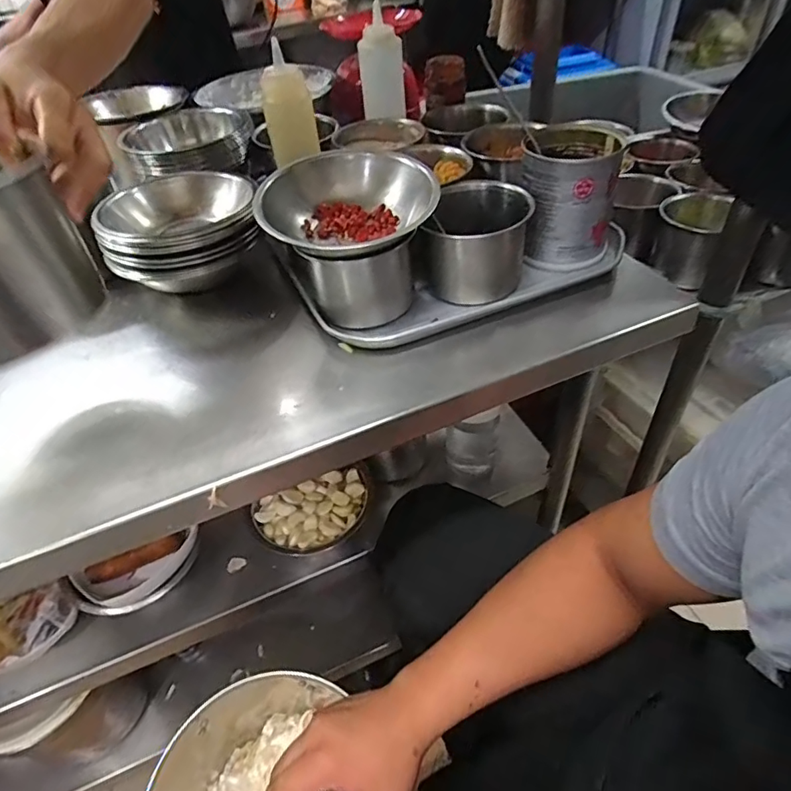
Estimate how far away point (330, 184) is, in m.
0.46
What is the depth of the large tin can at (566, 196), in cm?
55.2
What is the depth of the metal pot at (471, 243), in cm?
53.9
